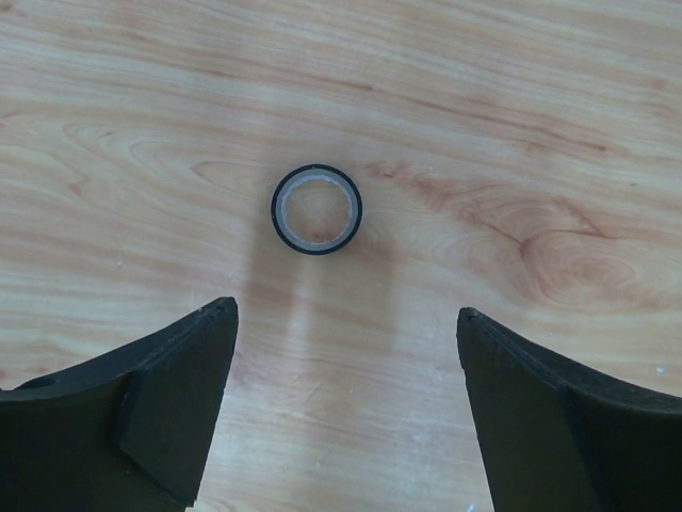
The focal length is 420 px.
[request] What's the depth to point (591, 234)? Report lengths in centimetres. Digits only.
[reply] 21.4
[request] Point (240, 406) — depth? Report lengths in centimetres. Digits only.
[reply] 20.7
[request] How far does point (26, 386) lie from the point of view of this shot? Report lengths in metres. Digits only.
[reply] 0.070
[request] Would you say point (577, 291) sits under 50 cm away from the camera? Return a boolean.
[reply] True
